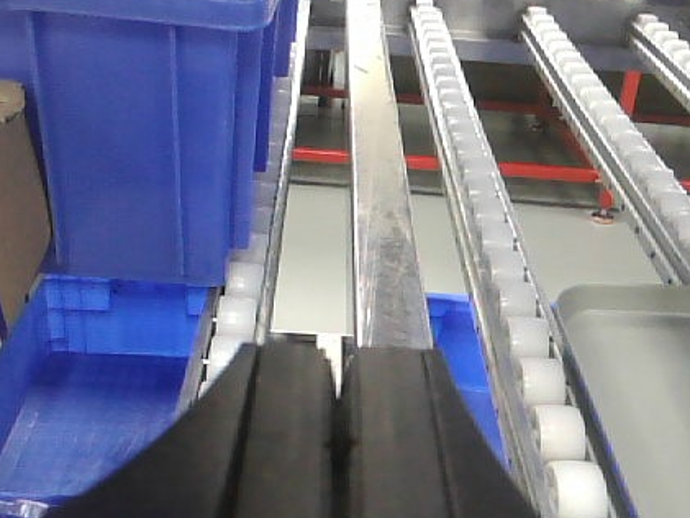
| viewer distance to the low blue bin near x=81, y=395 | 114 centimetres |
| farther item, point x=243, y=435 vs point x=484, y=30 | point x=484, y=30 |
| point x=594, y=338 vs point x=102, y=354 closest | point x=594, y=338 |
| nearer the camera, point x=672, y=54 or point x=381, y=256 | point x=381, y=256 |
